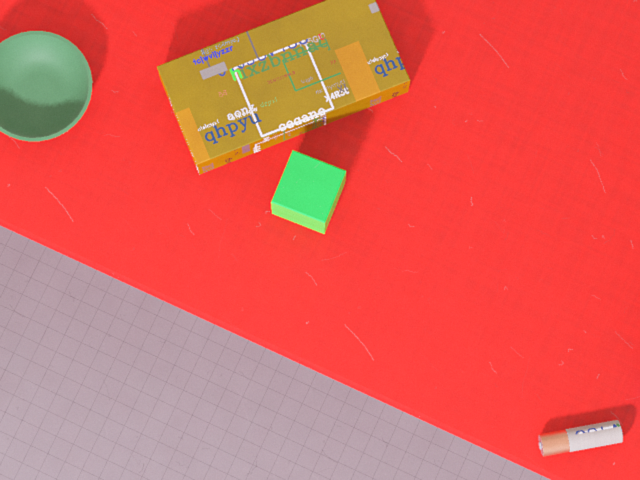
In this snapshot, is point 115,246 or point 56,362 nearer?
point 115,246

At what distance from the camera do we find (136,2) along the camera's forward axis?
1.551 meters

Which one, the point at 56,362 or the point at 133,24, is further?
the point at 56,362

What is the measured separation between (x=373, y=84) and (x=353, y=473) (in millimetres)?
703

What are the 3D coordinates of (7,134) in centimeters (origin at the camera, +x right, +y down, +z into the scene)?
(-25.5, -8.6, 149.8)

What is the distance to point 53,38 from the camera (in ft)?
4.974

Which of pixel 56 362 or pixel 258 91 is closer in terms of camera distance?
pixel 258 91

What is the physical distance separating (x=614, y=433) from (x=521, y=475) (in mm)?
628

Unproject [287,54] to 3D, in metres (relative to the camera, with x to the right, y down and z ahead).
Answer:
(-0.027, -0.152, 1.504)

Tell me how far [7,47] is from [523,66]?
0.430 metres

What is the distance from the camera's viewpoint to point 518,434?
148.3cm

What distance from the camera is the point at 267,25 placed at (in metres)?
1.509

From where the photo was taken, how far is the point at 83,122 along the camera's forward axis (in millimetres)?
1530

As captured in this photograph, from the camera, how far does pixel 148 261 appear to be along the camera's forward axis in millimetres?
1508

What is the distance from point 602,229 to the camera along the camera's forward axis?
4.975ft

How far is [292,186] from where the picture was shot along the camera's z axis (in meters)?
1.474

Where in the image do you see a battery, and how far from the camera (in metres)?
(580,438), 1.465 metres

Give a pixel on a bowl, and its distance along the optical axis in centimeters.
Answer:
(41, 85), 153.2 centimeters

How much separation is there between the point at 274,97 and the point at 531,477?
0.755 m
